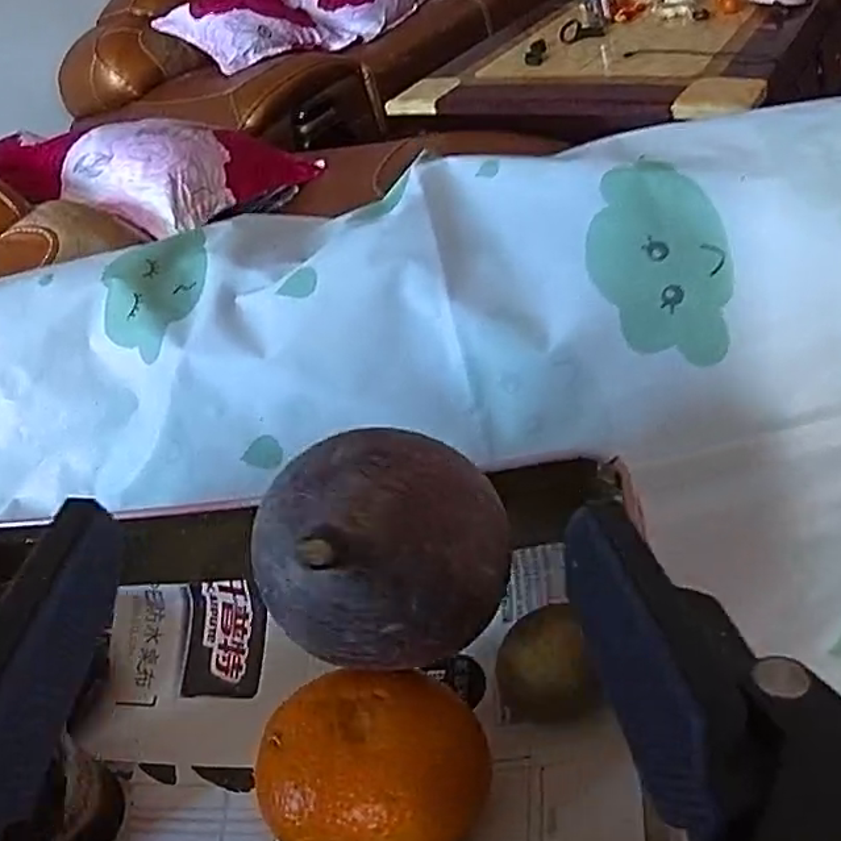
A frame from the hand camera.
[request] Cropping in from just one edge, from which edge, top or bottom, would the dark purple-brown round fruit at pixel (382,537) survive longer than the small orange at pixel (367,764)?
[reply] Bottom
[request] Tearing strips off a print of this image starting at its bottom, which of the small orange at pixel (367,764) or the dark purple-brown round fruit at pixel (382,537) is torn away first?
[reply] The small orange
